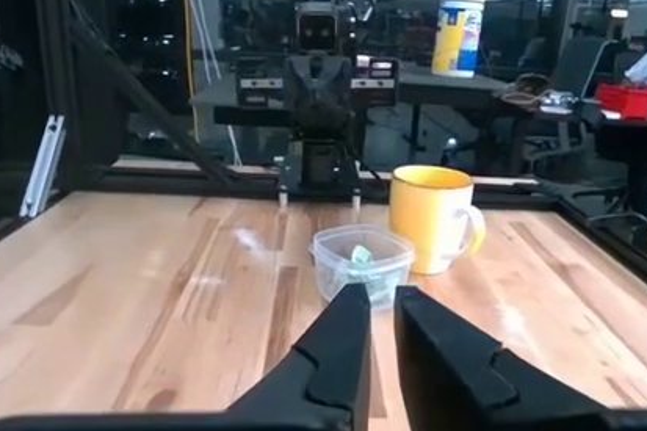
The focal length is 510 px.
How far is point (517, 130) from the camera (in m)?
2.836
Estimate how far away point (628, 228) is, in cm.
69.6
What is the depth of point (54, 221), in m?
0.632
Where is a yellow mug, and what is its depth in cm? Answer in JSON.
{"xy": [433, 209], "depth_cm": 51.2}
